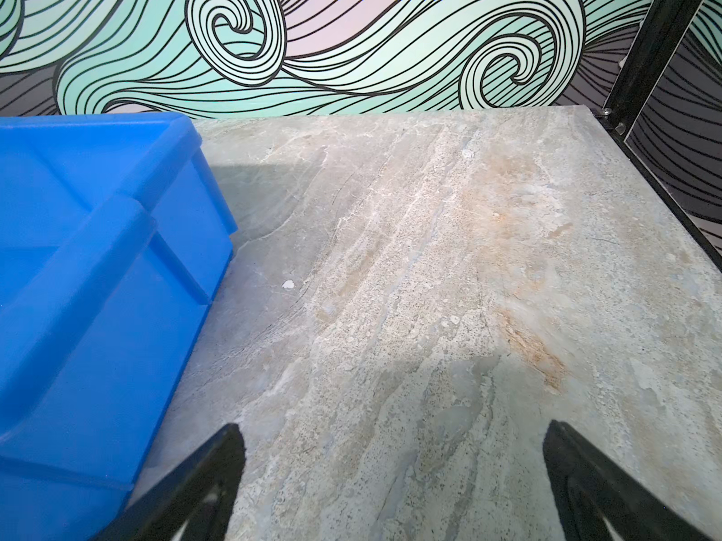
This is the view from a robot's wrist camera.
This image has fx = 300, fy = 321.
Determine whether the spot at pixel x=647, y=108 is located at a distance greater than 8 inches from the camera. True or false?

true

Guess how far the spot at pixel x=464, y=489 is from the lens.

5.7 inches

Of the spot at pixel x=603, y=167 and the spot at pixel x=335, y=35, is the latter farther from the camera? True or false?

true

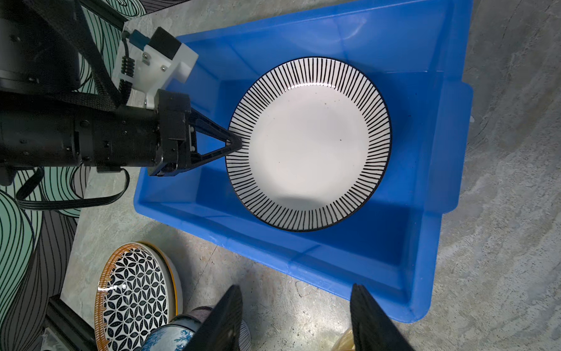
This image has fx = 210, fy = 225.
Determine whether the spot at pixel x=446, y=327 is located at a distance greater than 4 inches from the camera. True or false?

true

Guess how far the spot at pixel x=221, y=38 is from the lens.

11.1 inches

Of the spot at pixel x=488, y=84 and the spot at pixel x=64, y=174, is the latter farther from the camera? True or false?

true

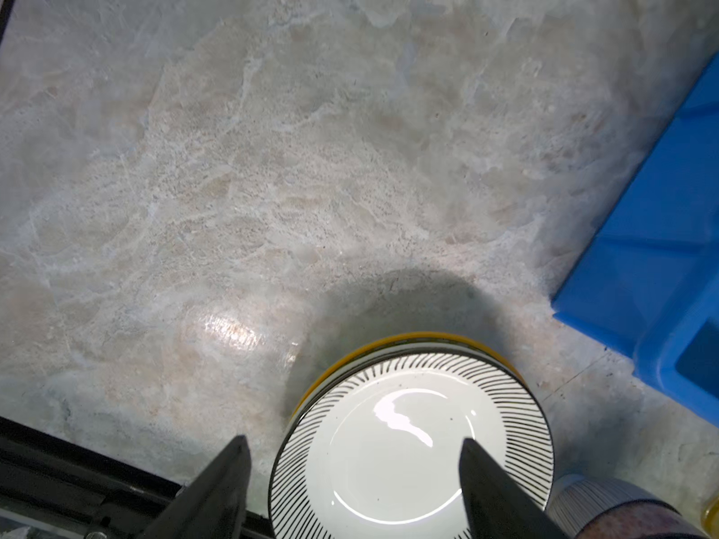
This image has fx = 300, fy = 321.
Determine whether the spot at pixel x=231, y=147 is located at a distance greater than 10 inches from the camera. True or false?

false

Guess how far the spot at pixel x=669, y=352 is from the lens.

6.2 inches

